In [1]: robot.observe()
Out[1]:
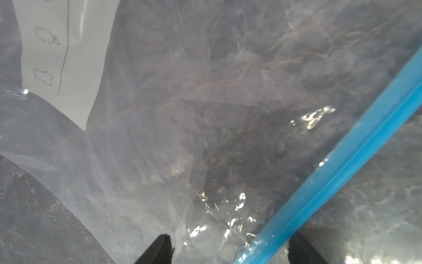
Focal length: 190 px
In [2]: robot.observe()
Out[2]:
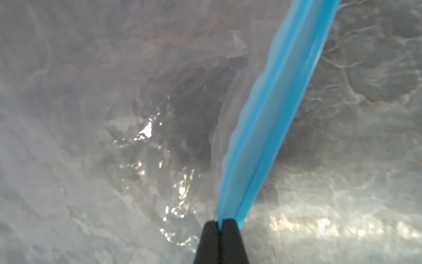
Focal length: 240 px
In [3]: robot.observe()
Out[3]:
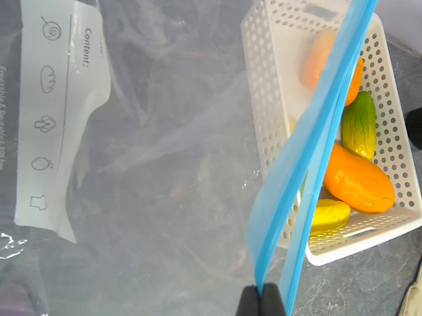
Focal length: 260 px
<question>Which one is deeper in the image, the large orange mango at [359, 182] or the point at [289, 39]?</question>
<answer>The point at [289, 39]</answer>
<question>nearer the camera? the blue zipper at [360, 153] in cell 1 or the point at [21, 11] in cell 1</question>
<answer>The blue zipper at [360, 153] in cell 1</answer>
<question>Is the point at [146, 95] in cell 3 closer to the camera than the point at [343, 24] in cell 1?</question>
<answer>No</answer>
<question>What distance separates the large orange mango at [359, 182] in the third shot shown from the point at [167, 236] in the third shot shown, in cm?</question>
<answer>27.4 cm</answer>
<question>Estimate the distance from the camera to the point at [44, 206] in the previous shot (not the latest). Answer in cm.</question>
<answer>13.4 cm</answer>
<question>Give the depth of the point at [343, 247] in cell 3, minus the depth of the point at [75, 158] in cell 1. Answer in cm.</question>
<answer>13.0 cm</answer>
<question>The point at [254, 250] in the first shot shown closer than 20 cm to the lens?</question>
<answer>Yes</answer>
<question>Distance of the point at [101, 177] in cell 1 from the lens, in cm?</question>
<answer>14.4 cm</answer>
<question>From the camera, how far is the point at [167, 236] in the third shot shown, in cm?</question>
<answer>30.4 cm</answer>
